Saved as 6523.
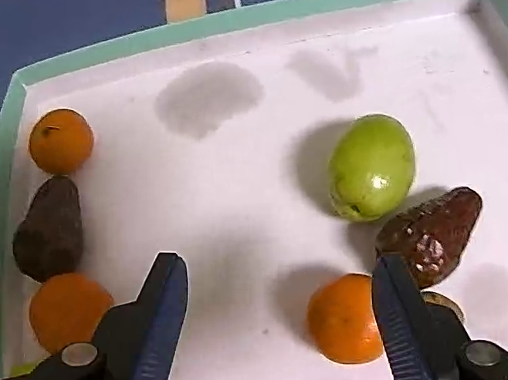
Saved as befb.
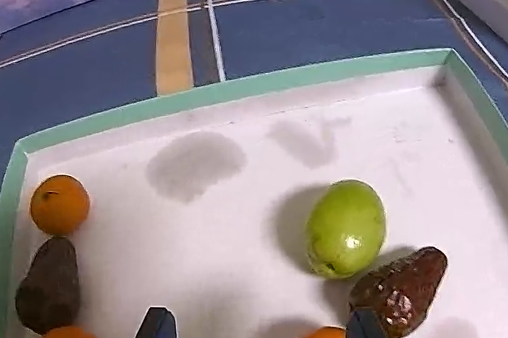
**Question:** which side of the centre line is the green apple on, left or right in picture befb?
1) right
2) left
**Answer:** 1) right

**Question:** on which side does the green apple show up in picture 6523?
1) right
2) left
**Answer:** 1) right

